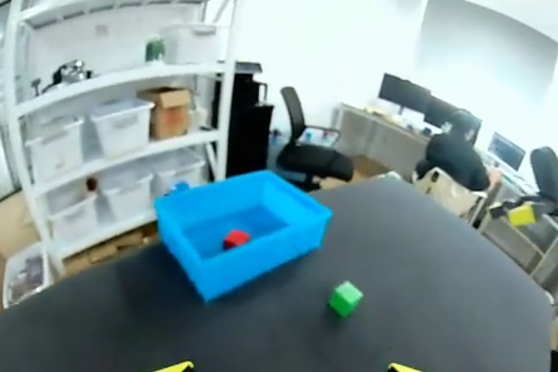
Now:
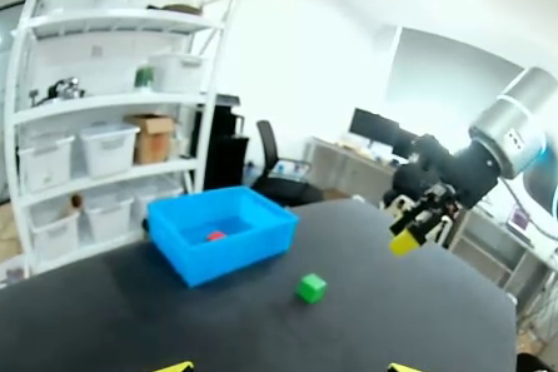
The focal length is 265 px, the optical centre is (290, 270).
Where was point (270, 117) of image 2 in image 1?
[295, 83]
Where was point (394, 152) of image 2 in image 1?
[426, 119]
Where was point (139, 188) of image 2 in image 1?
[159, 163]
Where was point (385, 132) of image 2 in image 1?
[417, 99]
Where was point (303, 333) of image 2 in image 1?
[334, 357]
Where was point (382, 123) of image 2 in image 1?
[413, 89]
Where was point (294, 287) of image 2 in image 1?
[327, 297]
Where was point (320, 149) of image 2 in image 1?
[349, 115]
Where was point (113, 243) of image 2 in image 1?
[134, 222]
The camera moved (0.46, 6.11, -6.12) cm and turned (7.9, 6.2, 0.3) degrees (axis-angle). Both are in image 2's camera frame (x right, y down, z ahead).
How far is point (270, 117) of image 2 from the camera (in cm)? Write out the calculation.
Same point in image 1: (295, 83)
Lens distortion: too large to triangulate
Depth by eye ≈ 220.7 cm
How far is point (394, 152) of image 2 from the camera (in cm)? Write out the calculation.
Same point in image 1: (426, 119)
Lens distortion: too large to triangulate
Depth by eye ≈ 268.8 cm
